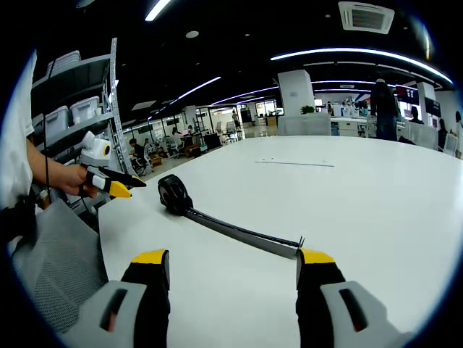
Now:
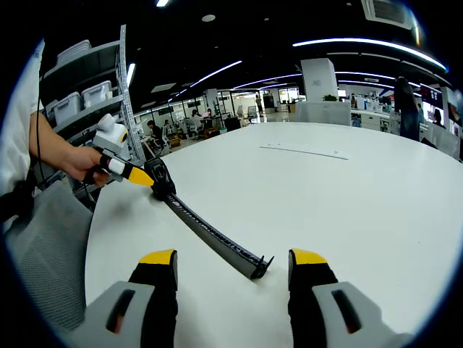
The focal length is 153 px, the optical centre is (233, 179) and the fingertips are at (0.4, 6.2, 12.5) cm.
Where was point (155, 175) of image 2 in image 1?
[175, 191]
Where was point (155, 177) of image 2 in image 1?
[174, 193]
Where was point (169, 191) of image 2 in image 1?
[187, 206]
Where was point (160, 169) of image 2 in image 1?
[180, 185]
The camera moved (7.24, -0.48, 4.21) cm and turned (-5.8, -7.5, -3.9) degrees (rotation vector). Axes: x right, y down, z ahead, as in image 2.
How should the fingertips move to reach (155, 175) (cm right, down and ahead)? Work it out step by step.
Same point in image 1: (175, 191)
Lens distortion: too large to triangulate
Depth ≈ 28.6 cm
Right of the camera ≈ -16.0 cm
Down from the camera ≈ -0.7 cm
Offset = (right, down, depth) - fingertips = (-16.0, -0.7, 28.6) - (0.4, 6.2, 12.5) = (-16.4, -6.9, 16.1) cm
If I closed now, would that point be between the fingertips? no
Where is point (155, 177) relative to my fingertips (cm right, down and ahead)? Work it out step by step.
Same point in image 1: (174, 193)
Lens distortion: too large to triangulate
Depth ≈ 28.5 cm
Right of the camera ≈ -16.1 cm
Down from the camera ≈ -0.4 cm
Offset = (right, down, depth) - fingertips = (-16.1, -0.4, 28.5) - (0.4, 6.2, 12.5) = (-16.5, -6.6, 16.0) cm
If I closed now, would that point be between the fingertips? no
